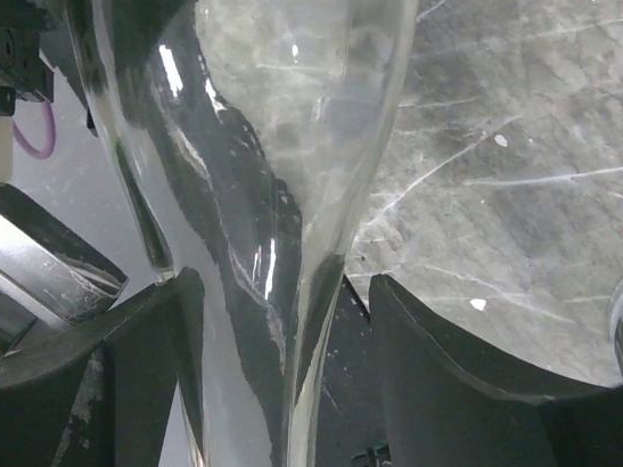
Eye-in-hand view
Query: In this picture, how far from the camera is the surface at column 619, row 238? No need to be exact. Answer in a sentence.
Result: The surface at column 619, row 238 is at a depth of 11 inches.
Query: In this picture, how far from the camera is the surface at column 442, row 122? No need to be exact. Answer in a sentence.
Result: The surface at column 442, row 122 is at a depth of 12 inches.
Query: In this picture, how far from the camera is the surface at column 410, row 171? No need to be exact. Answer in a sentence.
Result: The surface at column 410, row 171 is at a depth of 12 inches.
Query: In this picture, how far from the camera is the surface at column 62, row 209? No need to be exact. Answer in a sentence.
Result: The surface at column 62, row 209 is at a depth of 17 inches.
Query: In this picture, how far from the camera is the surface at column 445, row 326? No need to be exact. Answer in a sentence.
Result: The surface at column 445, row 326 is at a depth of 4 inches.
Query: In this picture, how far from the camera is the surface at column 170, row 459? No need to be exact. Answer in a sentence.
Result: The surface at column 170, row 459 is at a depth of 19 inches.
